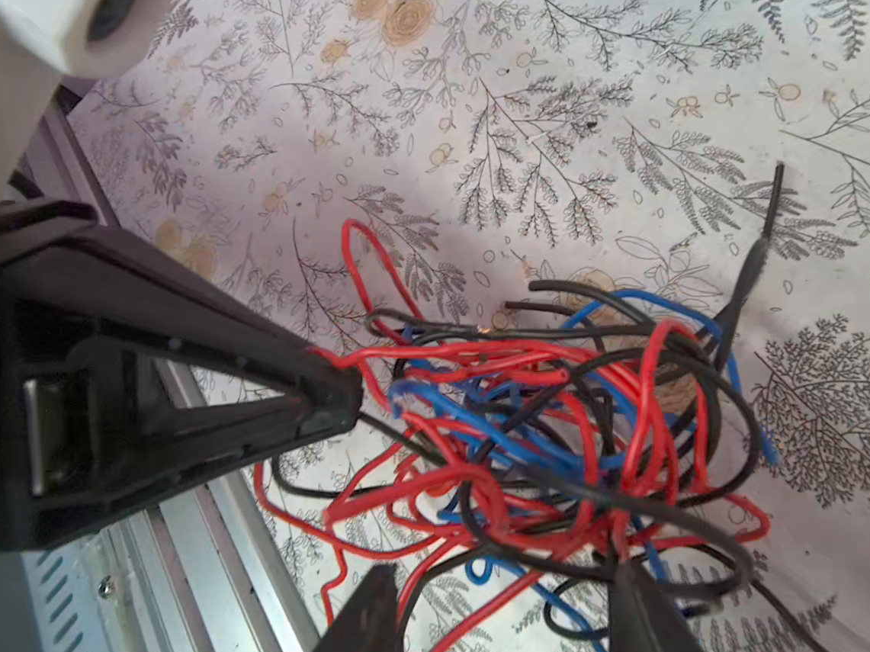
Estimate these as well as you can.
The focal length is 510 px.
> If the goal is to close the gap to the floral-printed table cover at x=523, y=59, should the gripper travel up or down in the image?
Up.
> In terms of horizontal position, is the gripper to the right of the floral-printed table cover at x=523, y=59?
No.
